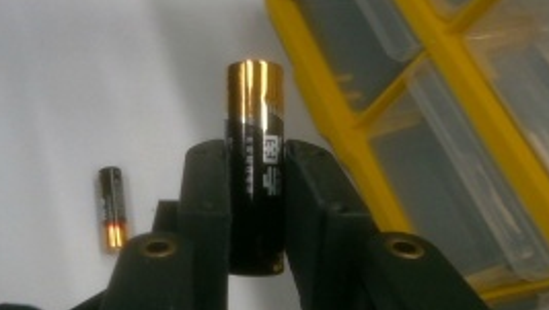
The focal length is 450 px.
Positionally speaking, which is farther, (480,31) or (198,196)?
(480,31)

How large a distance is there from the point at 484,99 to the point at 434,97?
0.081ft

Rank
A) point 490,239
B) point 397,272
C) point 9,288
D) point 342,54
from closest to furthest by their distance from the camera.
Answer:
point 397,272, point 9,288, point 490,239, point 342,54

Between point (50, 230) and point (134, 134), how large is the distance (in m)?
0.079

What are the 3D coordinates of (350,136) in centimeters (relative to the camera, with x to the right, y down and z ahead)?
(4.9, -1.3, 30.7)

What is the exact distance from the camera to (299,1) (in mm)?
340

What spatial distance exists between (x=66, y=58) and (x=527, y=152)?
10.57 inches

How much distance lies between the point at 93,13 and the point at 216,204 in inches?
11.27

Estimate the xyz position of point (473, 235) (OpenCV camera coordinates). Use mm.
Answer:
(104, 42, 253)

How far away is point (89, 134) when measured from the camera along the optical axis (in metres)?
0.269

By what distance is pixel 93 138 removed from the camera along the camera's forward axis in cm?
26.8

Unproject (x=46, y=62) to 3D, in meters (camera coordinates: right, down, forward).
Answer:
(-0.152, -0.062, 0.280)

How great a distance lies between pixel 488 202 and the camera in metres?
0.222

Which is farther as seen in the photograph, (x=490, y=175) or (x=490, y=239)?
(x=490, y=239)

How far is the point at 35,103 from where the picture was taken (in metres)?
0.265

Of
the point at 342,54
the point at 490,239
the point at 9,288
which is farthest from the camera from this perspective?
the point at 342,54

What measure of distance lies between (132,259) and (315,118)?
270 millimetres

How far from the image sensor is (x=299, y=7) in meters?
0.341

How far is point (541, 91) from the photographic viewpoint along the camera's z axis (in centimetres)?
20.6

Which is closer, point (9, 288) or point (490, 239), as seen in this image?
point (9, 288)

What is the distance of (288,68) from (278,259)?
265 millimetres

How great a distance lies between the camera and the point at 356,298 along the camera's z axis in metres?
0.077

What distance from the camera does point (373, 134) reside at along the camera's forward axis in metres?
0.302
